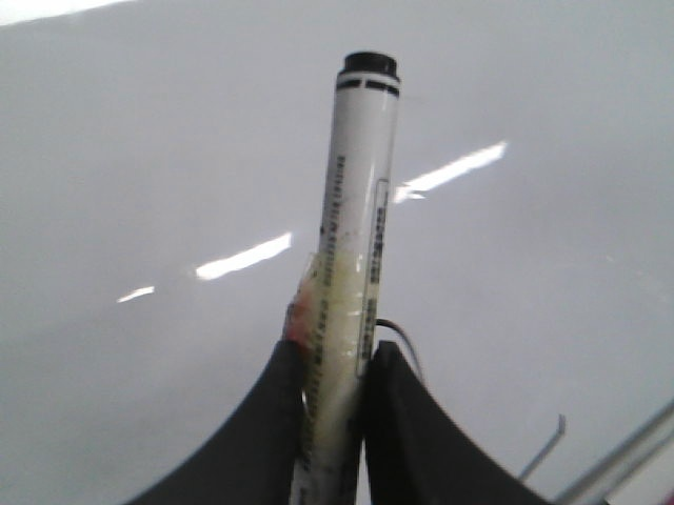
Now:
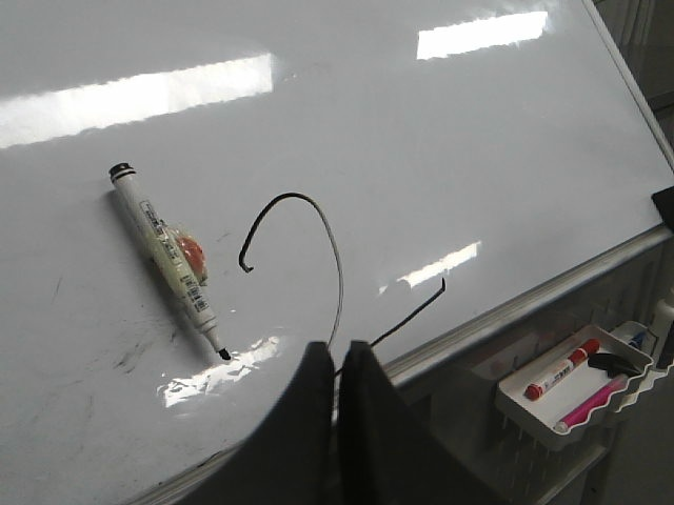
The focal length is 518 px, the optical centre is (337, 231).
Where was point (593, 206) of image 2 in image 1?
out of view
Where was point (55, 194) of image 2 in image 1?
[10, 399]
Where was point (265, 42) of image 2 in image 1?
hidden
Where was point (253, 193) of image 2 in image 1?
hidden
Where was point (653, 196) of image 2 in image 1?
out of view
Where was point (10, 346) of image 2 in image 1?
out of view
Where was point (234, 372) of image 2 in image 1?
out of view
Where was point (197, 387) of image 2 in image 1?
out of view
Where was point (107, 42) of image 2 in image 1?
[94, 113]
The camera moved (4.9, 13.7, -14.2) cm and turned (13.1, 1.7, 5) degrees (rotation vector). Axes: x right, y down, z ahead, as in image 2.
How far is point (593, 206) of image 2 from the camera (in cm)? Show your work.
Match in image 1: out of view, so can't triangulate
Estimated depth ≈ 56.1 cm
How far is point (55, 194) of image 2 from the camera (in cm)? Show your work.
Match in image 1: (10, 399)
Lens distortion: small
Corrected for the turn = (10, 399) rotated by (-13.1, -1.7, -5) degrees = (-29, 583)
Disparity in y = 583 - 194 = 389 px
Pixels from centre = 583 - 231 = 352 px
Depth = (focal length * move down - pixels from centre * move ahead) / disparity = (518 * 13.7 - 352 * (-14.2)) / 389 = (7096.6 - (-4998.4)) / 389 = 12095 / 389 = 31.1 cm
